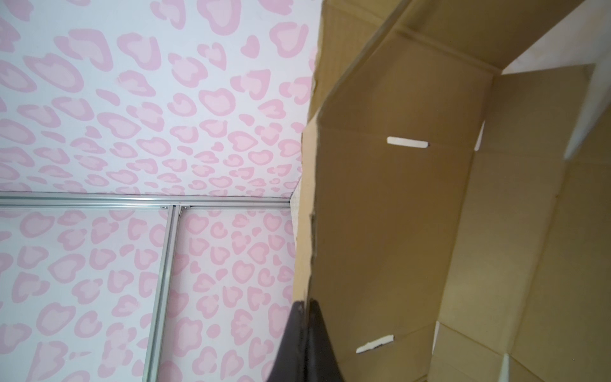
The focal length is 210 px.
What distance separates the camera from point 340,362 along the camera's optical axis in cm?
14.8

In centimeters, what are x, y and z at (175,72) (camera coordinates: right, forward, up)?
(-23.7, 39.5, 20.5)

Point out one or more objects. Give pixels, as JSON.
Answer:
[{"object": "paper box", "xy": [380, 231]}]

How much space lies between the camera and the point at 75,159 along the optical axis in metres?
0.540

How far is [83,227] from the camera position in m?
0.635

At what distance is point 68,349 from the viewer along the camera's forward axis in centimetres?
52.4

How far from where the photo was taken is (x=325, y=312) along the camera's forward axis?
0.439 ft

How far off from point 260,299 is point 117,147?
56.1 centimetres

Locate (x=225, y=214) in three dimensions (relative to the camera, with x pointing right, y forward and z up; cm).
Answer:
(-28.4, 78.1, -7.8)

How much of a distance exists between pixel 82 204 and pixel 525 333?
95.7 centimetres

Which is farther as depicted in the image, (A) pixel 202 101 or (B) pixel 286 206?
(B) pixel 286 206

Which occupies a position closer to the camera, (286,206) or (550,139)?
(550,139)

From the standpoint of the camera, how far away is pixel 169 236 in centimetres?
67.0

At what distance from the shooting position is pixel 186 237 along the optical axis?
0.710 meters

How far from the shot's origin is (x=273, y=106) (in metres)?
0.482

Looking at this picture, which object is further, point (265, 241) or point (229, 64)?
point (265, 241)

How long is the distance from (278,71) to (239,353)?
70.1cm

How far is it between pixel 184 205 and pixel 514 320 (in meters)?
0.799
